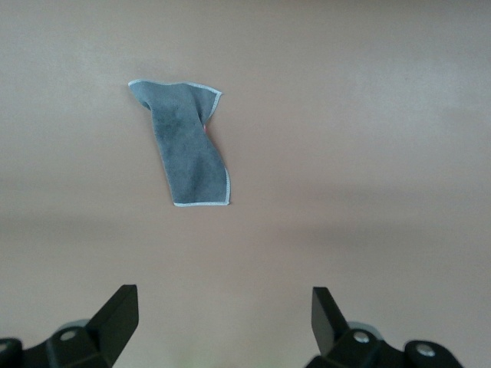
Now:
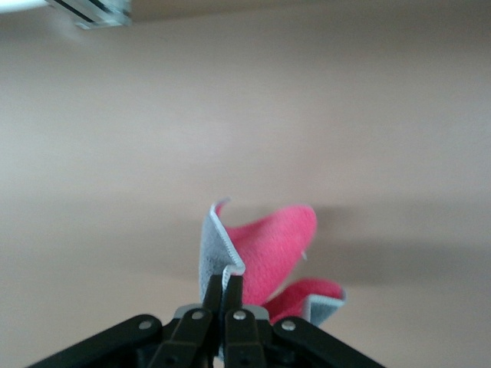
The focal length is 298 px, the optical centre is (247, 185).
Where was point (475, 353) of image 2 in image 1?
[247, 208]
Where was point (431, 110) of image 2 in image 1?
[222, 28]
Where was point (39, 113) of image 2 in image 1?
out of view
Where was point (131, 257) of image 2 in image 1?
out of view
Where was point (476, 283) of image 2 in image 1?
[250, 159]
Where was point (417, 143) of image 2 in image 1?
[212, 53]
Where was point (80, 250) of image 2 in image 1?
out of view
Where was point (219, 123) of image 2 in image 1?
[52, 20]
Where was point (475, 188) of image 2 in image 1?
[250, 90]
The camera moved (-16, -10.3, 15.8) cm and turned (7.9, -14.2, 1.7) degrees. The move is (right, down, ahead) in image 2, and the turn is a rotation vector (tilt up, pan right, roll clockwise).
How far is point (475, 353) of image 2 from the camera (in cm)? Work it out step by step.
Same point in image 1: (247, 208)
Lens distortion: small
Without the rotation = (247, 208) rotated by (-7.9, 14.2, -1.7) degrees = (325, 251)
Parallax in x = 325 - 475 = -150 px
Pixels from centre = 325 - 247 = 78 px
Depth = (focal length * move right - pixels from centre * move ahead) / parallax = (298 * (-16) - 78 * 15.8) / (-150) = (-4768 - 1232.4) / (-150) = -6000.4 / (-150) = 40.0 cm
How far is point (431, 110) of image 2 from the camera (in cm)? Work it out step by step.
Same point in image 1: (222, 28)
Lens distortion: small
Without the rotation = (222, 28) rotated by (-7.9, 14.2, -1.7) degrees = (292, 76)
Parallax in x = 292 - 431 = -139 px
Pixels from centre = 292 - 247 = 45 px
Depth = (focal length * move right - pixels from centre * move ahead) / parallax = (298 * (-16) - 45 * 15.8) / (-139) = (-4768 - 711) / (-139) = -5479 / (-139) = 39.4 cm
